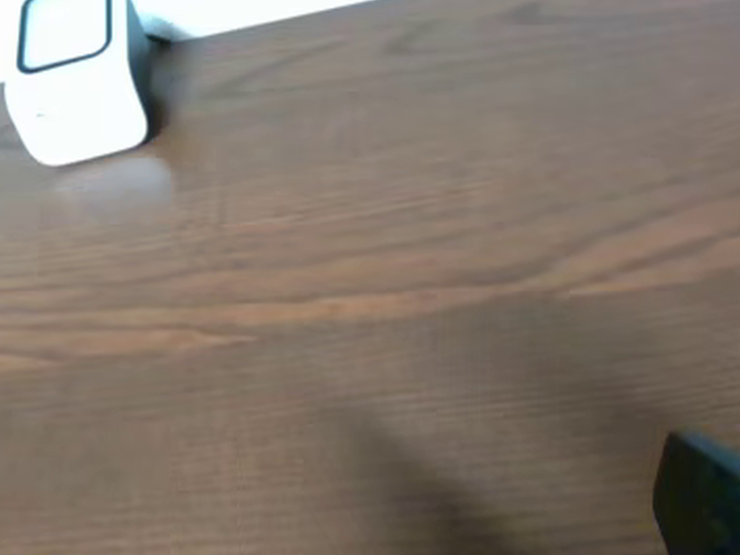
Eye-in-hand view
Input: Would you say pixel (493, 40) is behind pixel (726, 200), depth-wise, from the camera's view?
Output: Yep.
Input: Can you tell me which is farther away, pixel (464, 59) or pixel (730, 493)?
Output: Pixel (464, 59).
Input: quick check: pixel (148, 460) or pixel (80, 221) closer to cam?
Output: Pixel (148, 460).
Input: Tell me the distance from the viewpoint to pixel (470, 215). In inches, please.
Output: Approximately 14.0 inches.
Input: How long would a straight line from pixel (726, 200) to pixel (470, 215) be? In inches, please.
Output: Approximately 4.6 inches.
